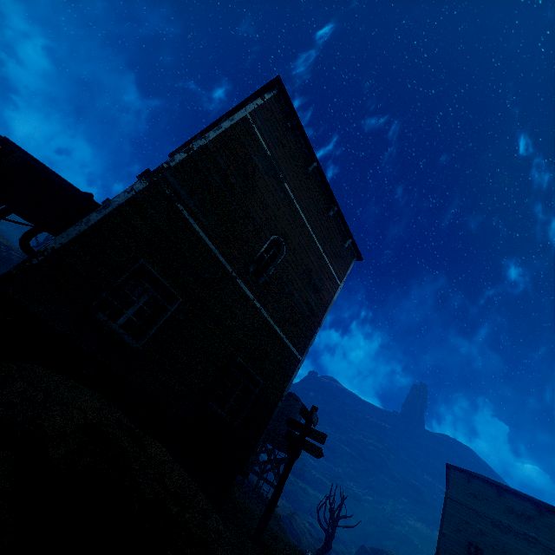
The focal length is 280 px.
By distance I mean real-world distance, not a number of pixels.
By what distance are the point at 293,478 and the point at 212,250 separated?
6793 cm

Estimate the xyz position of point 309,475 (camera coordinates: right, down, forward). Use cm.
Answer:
(730, 4568, 6397)

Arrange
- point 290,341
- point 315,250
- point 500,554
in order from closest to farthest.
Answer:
point 290,341 → point 315,250 → point 500,554

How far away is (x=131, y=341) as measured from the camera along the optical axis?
6.21 meters

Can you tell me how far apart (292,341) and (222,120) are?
372 inches

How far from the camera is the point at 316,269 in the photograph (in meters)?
11.4

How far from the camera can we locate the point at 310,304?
36.4ft

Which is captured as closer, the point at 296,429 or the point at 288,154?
the point at 296,429

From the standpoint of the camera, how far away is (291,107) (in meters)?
10.1

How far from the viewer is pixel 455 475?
2078 centimetres

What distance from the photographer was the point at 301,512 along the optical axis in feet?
173

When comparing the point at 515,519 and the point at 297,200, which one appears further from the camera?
the point at 515,519

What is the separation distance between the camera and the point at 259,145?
9.24 metres

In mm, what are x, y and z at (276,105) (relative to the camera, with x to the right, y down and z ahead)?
(-46, -6101, 9836)

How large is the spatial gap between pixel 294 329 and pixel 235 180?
18.4 ft

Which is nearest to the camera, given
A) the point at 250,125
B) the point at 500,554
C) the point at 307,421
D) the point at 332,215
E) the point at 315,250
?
the point at 307,421

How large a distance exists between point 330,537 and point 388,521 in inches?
2491

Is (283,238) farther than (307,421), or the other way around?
(283,238)

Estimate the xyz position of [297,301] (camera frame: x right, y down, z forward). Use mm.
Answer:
(738, 902, 10500)

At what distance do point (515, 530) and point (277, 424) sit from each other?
1660cm

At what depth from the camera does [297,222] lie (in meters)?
10.6

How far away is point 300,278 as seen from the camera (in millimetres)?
10648

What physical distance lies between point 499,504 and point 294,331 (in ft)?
70.8
